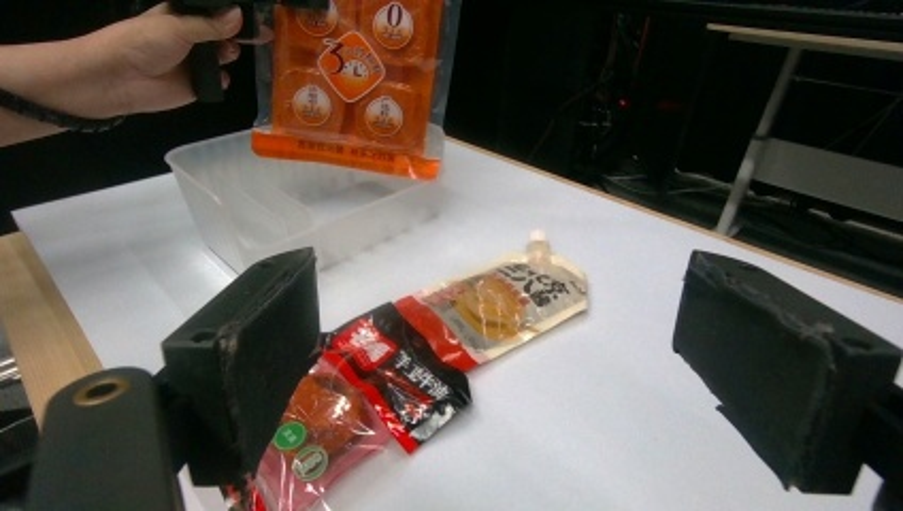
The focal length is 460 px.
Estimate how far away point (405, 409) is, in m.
0.279
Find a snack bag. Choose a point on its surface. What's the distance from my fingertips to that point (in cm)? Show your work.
Where the fingertips would meet: at (487, 281), depth: about 11.2 cm
Snack bag: at (352, 84), depth: about 43.3 cm
Forward = object depth - fingertip depth = 43.3 - 11.2 = 32.1 cm
Right of the fingertips: about -10.0 cm
Down from the fingertips: about -16.6 cm
Distance = sqrt(forward^2 + right^2 + down^2) = sqrt(32.1^2 + (-10.0)^2 + (-16.6)^2) = 37.5 cm
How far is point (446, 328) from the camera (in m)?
0.341
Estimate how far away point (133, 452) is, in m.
0.050
